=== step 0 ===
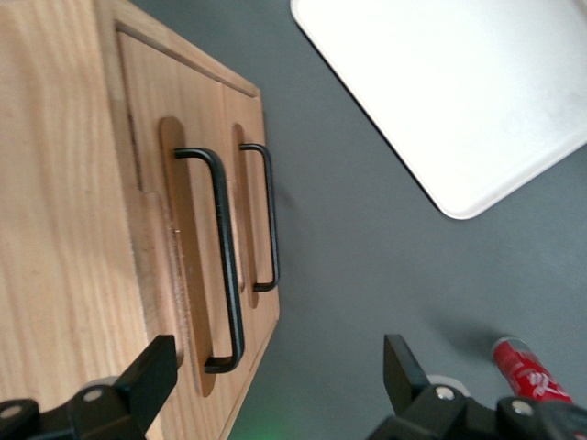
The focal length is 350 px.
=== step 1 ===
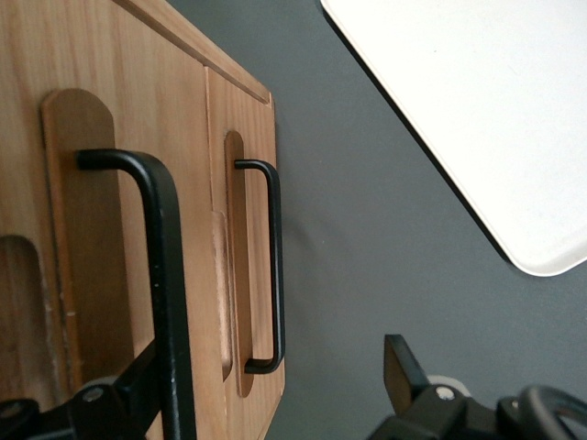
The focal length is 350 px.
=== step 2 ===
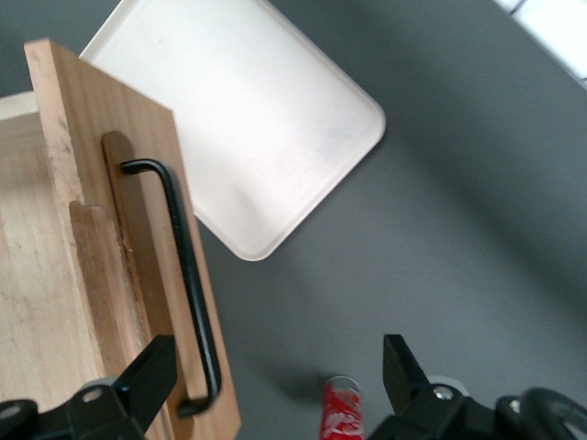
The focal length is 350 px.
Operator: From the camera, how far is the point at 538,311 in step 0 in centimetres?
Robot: Depth: 50 cm.
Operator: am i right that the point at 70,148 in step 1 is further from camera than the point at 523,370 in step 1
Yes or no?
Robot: no
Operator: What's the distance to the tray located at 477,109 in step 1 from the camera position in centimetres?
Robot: The depth is 34 cm.
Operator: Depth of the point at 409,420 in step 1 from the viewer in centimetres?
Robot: It's about 8 cm away.
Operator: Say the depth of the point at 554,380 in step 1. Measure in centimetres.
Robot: Somewhere near 36 cm.
